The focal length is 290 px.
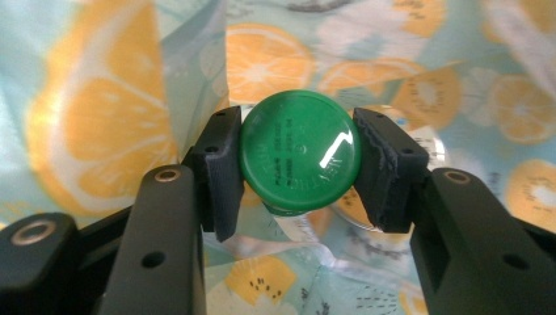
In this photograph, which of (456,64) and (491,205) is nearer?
(491,205)

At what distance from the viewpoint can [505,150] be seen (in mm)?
178

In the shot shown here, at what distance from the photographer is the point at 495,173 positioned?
174 millimetres

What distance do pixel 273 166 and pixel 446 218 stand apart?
0.04 metres

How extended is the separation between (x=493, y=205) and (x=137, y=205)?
81 mm

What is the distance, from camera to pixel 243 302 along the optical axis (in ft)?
0.50

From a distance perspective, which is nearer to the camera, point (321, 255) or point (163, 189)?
point (163, 189)

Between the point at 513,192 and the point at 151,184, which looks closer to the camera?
the point at 151,184

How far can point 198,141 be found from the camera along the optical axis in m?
0.09

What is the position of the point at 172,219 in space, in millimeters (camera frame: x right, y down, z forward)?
(-22, 13, 60)

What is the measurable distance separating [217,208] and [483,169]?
173mm

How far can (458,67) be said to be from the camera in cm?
18.6

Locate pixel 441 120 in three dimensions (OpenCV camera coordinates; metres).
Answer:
(0.104, -0.024, 0.181)

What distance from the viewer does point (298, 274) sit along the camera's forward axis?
0.510 feet

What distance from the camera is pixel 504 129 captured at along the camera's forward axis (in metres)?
0.18

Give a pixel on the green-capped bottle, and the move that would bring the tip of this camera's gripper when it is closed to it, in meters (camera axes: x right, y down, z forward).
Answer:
(299, 159), offset (0.001, 0.005, -0.027)

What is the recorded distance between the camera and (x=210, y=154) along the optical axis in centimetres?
7.7

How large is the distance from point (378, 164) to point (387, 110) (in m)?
0.10
